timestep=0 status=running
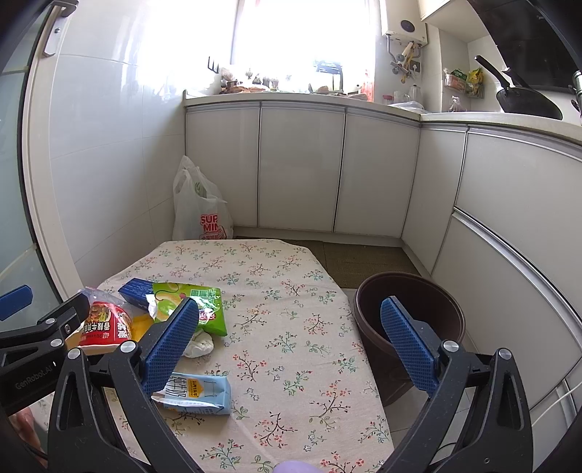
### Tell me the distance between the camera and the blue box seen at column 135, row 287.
14.8 inches

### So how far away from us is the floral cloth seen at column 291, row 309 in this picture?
17.2 inches

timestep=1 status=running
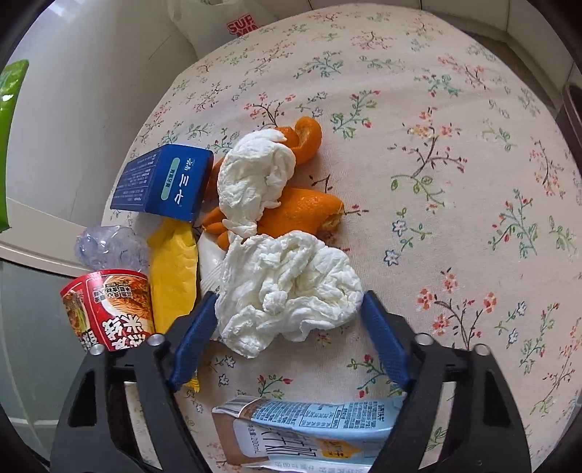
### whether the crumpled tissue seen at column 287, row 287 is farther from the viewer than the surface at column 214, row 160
no

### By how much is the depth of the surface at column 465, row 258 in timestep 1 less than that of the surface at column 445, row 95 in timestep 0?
34.2 inches

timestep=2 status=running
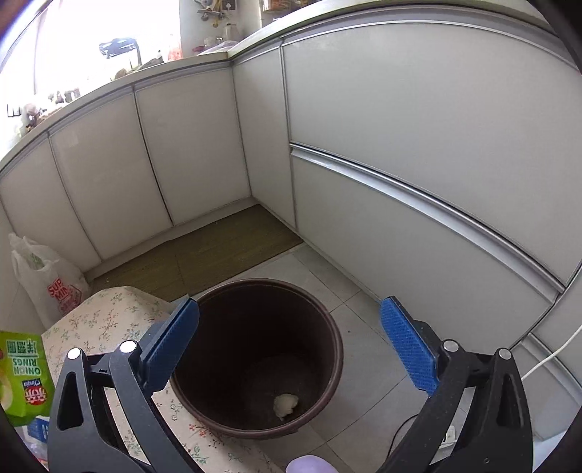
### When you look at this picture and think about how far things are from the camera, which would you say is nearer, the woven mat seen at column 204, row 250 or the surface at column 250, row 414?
the surface at column 250, row 414

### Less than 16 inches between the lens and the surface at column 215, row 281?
no

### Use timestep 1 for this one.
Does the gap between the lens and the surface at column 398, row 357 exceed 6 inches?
no

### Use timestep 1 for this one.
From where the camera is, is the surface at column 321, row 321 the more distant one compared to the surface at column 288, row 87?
no

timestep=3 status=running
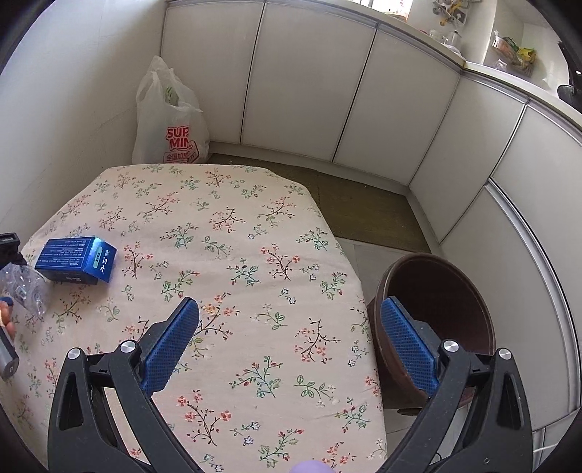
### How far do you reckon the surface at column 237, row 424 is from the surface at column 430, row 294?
15.5 inches

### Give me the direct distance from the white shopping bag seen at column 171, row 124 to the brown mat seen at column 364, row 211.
31.7 inches

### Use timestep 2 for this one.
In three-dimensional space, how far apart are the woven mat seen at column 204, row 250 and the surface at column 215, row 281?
7.7 inches

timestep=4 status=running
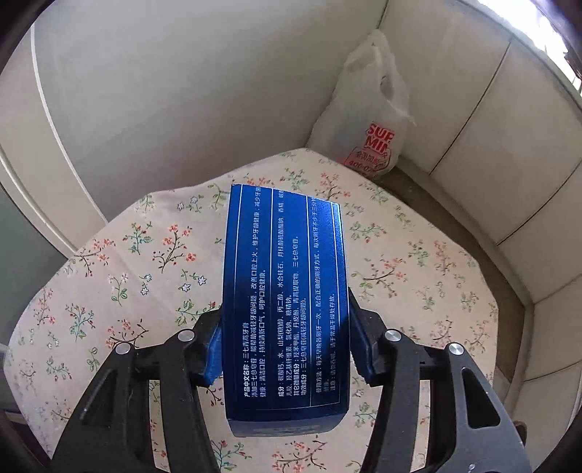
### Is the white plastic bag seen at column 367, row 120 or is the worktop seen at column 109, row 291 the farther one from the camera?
the white plastic bag

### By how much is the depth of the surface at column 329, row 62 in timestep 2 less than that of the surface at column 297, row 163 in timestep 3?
23.7 inches

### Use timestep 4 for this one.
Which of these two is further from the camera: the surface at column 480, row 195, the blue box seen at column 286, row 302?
the surface at column 480, row 195

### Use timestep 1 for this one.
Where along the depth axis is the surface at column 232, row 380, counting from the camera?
5.3 inches

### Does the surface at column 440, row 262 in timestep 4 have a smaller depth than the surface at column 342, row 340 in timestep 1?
no

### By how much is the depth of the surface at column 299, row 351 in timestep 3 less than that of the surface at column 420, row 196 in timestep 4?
20.7 inches

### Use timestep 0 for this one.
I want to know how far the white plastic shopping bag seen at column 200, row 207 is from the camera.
37.6 inches

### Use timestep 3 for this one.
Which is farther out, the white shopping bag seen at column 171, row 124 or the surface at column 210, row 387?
the white shopping bag seen at column 171, row 124

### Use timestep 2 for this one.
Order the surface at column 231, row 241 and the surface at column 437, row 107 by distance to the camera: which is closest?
the surface at column 437, row 107

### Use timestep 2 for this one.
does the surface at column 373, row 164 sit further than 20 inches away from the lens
no

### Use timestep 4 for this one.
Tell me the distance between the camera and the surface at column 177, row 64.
9.6 inches

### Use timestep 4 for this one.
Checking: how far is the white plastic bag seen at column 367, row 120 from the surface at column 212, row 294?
23.4 inches

